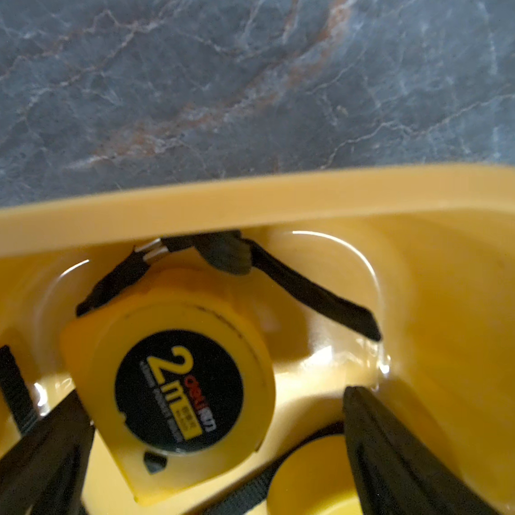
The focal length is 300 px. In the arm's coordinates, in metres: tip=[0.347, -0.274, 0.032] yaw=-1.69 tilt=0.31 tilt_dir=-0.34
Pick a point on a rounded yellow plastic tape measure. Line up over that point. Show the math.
Rounded yellow plastic tape measure: at (169, 362)
Going straight down, the gripper lands at: (214, 407)
Offset right in the image ≈ -0.012 m
Offset up in the image ≈ 0.025 m
Image right, in the arm's axes = (cos(yaw), sin(yaw)) = (cos(-1.69), sin(-1.69)) = (-0.119, -0.993)
Image up, in the arm's axes = (-sin(yaw), cos(yaw)) = (0.993, -0.119)
Move = offset right · image right + offset up · image up = -0.012 · (-0.119, -0.993) + 0.025 · (0.993, -0.119) = (0.026, 0.009) m
New position = tip + move = (0.347, -0.274) + (0.026, 0.009) = (0.373, -0.265) m
Length of the move = √(0.026² + 0.009²) = 0.028 m
Lined up already (within 0.02 m)? 0.028 ≥ 0.02, so no
